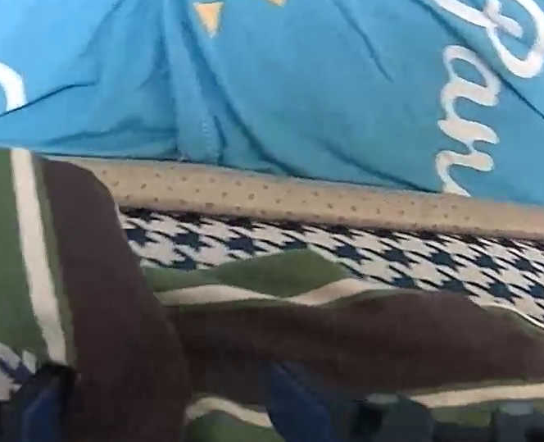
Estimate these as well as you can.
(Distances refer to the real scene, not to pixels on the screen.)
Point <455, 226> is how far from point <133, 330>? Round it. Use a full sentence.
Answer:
Measured point to point, point <133, 330> and point <455, 226> are 0.22 meters apart.
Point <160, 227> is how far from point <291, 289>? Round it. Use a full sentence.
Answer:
Measured point to point, point <291, 289> and point <160, 227> are 0.10 meters apart.
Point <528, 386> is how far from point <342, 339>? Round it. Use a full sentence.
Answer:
Measured point to point, point <342, 339> and point <528, 386> are 0.08 meters apart.
